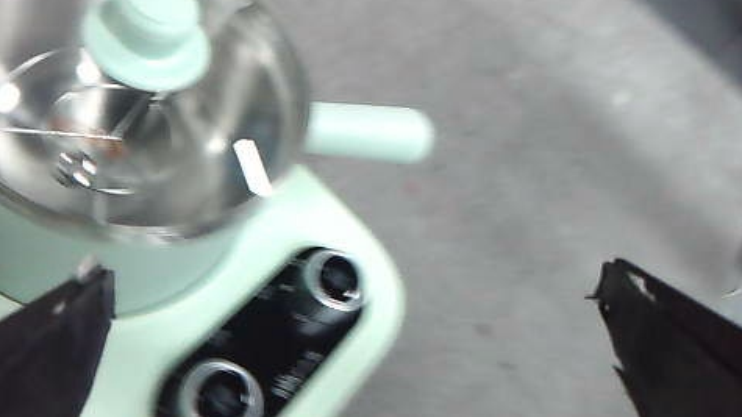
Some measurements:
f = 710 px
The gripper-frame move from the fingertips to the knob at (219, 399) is 6 cm to the left, 15 cm down and 14 cm forward.
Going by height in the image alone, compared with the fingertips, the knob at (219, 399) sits lower.
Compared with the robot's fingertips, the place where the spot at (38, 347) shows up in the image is lower.
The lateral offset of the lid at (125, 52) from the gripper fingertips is 9 cm to the left.
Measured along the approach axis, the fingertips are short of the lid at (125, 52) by 16 cm.
